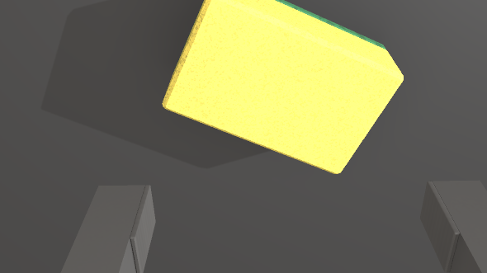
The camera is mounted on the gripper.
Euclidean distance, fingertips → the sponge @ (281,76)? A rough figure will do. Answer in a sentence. The separation between the fingertips and the sponge @ (281,76) measures 7 cm.
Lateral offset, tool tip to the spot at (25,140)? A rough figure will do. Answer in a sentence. The TCP must translate sideways to align with the spot at (25,140), by 14 cm left.
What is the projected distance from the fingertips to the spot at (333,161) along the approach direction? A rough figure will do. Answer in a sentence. Depth-wise, along the approach, the spot at (333,161) lies in front of the fingers by 7 cm.
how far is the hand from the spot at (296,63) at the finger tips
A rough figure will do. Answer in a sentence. The distance separating the spot at (296,63) from the fingertips is 7 cm.
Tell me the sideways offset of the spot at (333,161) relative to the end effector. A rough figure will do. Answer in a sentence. The sideways correction needed to align the end effector with the spot at (333,161) is 3 cm right.
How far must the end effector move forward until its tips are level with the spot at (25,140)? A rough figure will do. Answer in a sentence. Projected onto the approach axis, the distance from the fingertips to the spot at (25,140) comes to 11 cm.
